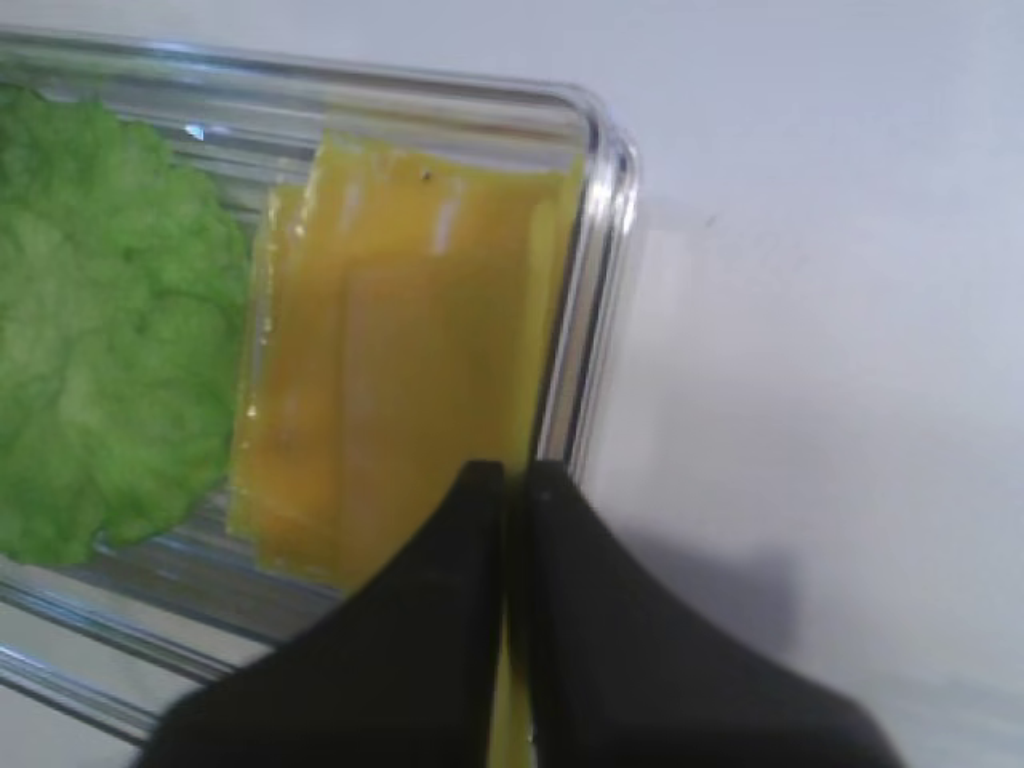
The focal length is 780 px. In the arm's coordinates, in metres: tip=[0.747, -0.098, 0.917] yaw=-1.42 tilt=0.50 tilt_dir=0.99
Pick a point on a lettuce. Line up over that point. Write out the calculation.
Lettuce: pixel (122, 255)
Where the gripper would land: (625, 450)
Gap right in the image ≈ -0.120 m
Gap up in the image ≈ 0.047 m
Image right, in the arm's axes = (cos(yaw), sin(yaw)) = (cos(-1.42), sin(-1.42)) = (0.150, -0.989)
Image up, in the arm's axes = (-sin(yaw), cos(yaw)) = (0.989, 0.150)
Move = gap right * image right + gap up * image up = -0.120 * (0.150, -0.989) + 0.047 * (0.989, 0.150) = (0.028, 0.126) m
Target = tip + move = (0.747, -0.098) + (0.028, 0.126) = (0.775, 0.028) m
Length of the move = sqrt(0.028^2 + 0.126^2) = 0.129 m
Lined up before the move (within 0.02 m)? 0.129 >= 0.02, so no
